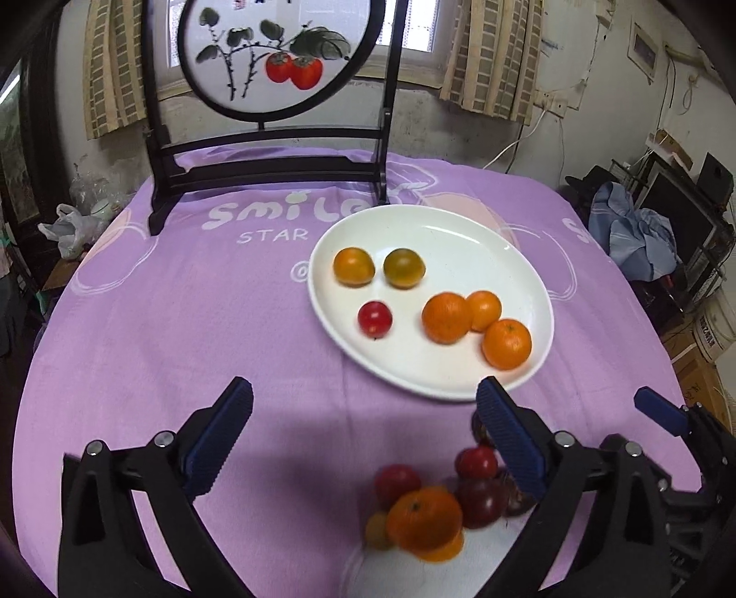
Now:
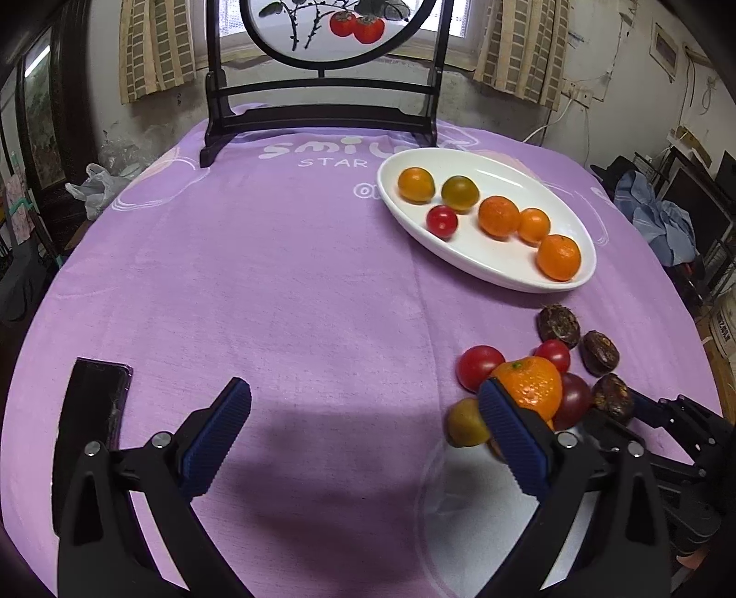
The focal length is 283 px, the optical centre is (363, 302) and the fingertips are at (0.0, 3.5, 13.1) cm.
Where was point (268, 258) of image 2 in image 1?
[204, 367]
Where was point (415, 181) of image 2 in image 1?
[350, 265]
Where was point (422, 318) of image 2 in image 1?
[345, 431]
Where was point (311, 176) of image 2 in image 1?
[248, 258]
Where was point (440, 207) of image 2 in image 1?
[373, 305]
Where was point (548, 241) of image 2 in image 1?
[496, 329]
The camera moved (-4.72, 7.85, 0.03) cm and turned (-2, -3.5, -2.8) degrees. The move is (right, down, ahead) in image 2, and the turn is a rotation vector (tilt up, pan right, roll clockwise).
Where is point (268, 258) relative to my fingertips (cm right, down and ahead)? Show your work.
Match in image 1: (204, 367)
Lens distortion: too large to triangulate
Estimated depth ≈ 22.2 cm
Right of the camera ≈ -7.8 cm
Down from the camera ≈ -3.6 cm
Offset = (right, down, depth) - fingertips = (-7.8, -3.6, 22.2) - (0.0, 3.5, 13.1) = (-7.8, -7.1, 9.1) cm
Would the fingertips close on that exact spot? no
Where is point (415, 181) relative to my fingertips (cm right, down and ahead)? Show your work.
Match in image 1: (350, 265)
Lens distortion: too large to triangulate
Estimated depth ≈ 26.2 cm
Right of the camera ≈ 5.1 cm
Down from the camera ≈ -12.2 cm
Offset = (right, down, depth) - fingertips = (5.1, -12.2, 26.2) - (0.0, 3.5, 13.1) = (5.1, -15.7, 13.1) cm
Would the fingertips close on that exact spot? no
